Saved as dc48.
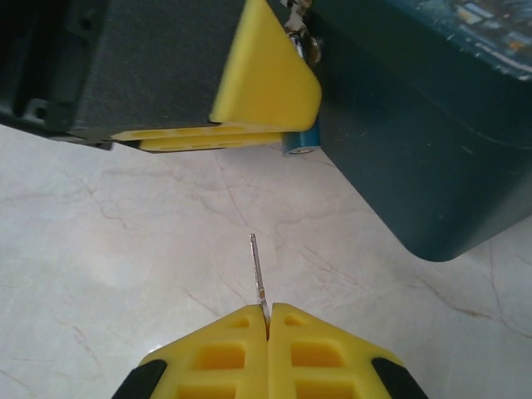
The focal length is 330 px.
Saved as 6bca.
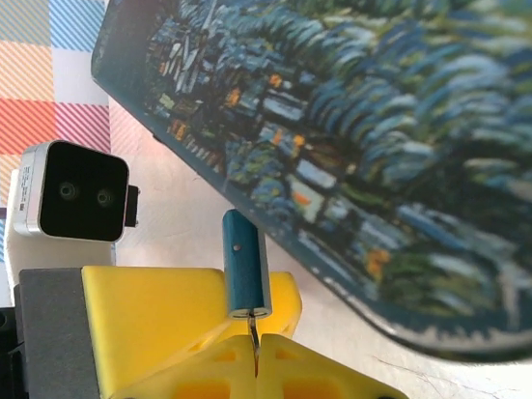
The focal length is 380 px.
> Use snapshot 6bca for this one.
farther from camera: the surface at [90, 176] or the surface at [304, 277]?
surface at [304, 277]
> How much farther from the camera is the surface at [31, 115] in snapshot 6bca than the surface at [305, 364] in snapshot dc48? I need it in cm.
53.1
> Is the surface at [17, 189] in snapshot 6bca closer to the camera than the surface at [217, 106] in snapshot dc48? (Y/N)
N.
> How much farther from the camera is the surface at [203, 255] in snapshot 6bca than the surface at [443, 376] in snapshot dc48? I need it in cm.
20.3
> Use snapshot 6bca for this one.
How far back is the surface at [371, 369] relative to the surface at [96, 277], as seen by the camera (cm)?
7.9
